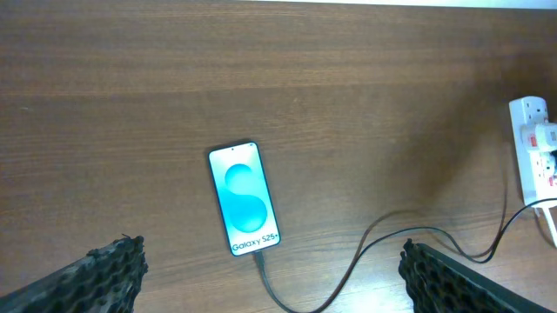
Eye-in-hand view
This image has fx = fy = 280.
| the phone real-world length | 0.156 m |
| the phone grip opening | 0.074 m |
